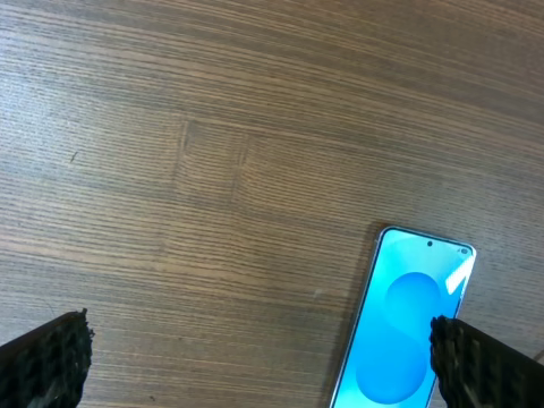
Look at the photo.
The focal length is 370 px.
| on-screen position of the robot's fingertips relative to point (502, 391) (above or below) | above |
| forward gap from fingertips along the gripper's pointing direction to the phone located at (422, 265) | 0.132 m |
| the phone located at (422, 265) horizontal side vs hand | right |
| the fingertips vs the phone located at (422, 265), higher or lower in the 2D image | lower |
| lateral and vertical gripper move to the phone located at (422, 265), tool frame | right by 0.104 m, down by 0.072 m |
